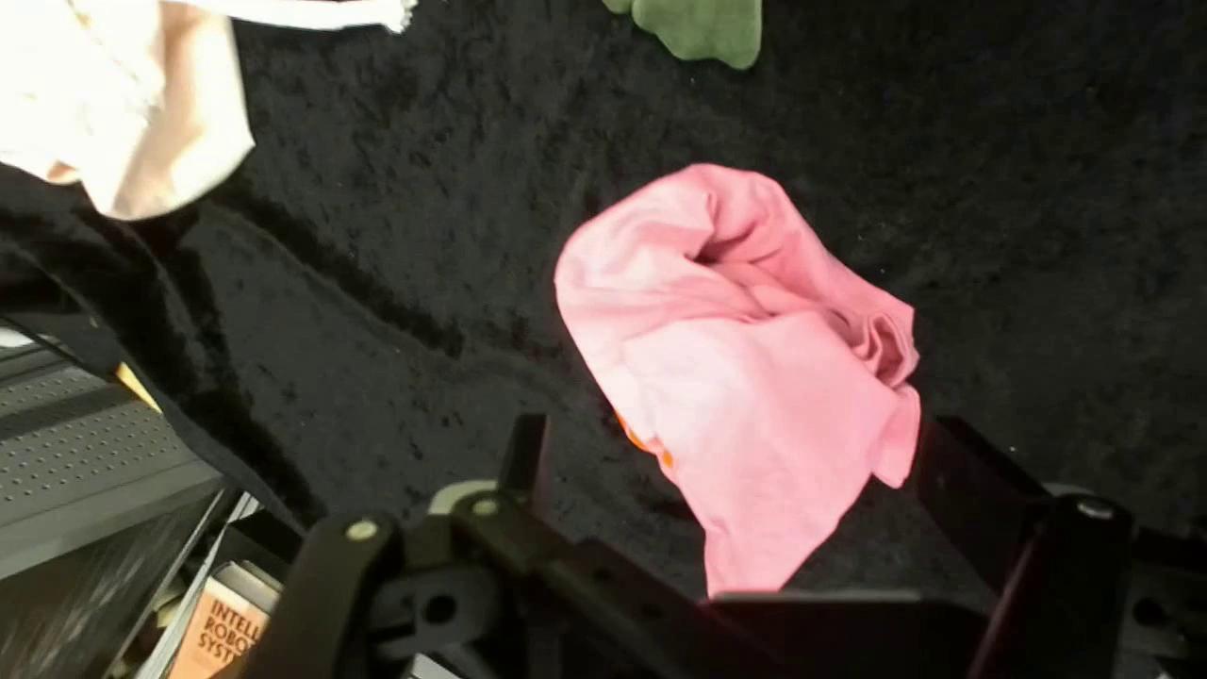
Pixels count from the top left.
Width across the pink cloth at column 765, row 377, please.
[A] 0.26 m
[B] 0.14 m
[B]
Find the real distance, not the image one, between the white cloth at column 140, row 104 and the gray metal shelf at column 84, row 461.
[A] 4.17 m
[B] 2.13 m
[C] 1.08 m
[C]
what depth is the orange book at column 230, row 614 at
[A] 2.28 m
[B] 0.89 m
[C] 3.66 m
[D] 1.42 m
[B]
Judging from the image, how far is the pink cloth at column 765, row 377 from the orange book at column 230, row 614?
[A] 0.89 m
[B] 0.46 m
[A]
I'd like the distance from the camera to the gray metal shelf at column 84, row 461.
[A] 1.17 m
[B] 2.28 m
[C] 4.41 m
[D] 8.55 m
[A]
